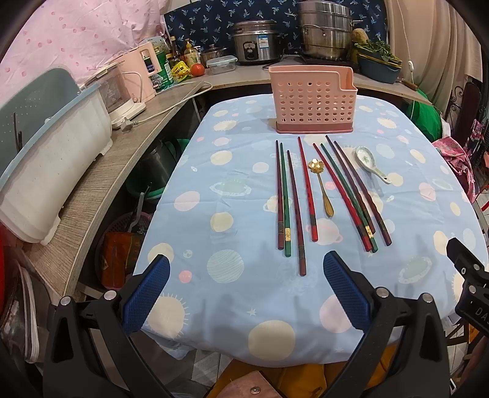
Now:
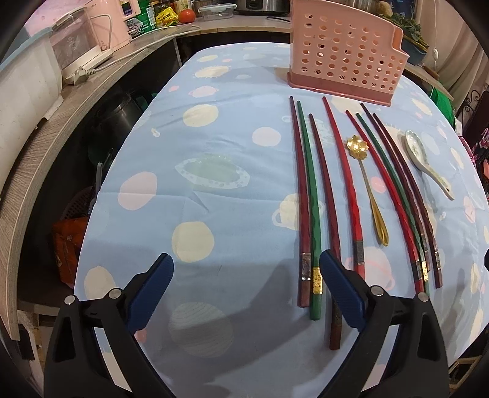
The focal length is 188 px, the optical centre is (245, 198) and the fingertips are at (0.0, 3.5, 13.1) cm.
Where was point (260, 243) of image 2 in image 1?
[257, 219]
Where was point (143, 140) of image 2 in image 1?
[186, 173]
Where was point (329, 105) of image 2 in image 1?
[301, 142]
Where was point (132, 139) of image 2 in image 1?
[178, 172]
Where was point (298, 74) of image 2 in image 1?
[281, 124]
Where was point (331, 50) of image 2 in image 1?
[298, 104]
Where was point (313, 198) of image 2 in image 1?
[285, 197]
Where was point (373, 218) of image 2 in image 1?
[324, 203]
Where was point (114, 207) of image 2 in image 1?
[171, 210]
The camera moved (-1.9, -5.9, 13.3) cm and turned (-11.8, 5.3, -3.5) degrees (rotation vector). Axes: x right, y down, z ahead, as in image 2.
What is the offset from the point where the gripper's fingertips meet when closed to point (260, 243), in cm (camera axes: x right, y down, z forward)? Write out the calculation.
Same point in image 1: (257, 219)
Lens distortion: small
Corrected for the turn = (257, 219) rotated by (11.8, -5.3, 3.5) degrees = (239, 180)
Disparity in y = 180 - 243 = -63 px
Pixels from centre = 180 - 198 = -18 px
Depth = (focal length · move down - pixels from centre · move ahead) / disparity = (188 · (-5.9) - (-18) · 13.3) / (-63) = (-1109.2 - (-239.4)) / (-63) = -869.8 / (-63) = 13.8 cm
Right of the camera = (x - centre x) · depth / focal length = (260 - 245) · 13.8 / 188 = 1.1 cm
Down from the camera = (y - centre y) · depth / focal length = (243 - 198) · 13.8 / 188 = 3.3 cm
Offset = (right, down, depth) - fingertips = (1.1, 3.3, 13.8) - (0.0, 3.5, 13.1) = (1.1, -0.2, 0.7) cm
Would closing now pinch that exact spot? maybe
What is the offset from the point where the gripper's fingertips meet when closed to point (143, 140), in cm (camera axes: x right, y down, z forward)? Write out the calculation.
Same point in image 1: (186, 173)
Lens distortion: too large to triangulate
Estimated depth ≈ 20.0 cm
Right of the camera ≈ -12.5 cm
Down from the camera ≈ -7.1 cm
Offset = (right, down, depth) - fingertips = (-12.5, -7.1, 20.0) - (0.0, 3.5, 13.1) = (-12.5, -10.6, 6.9) cm
Would closing now pinch that exact spot? no
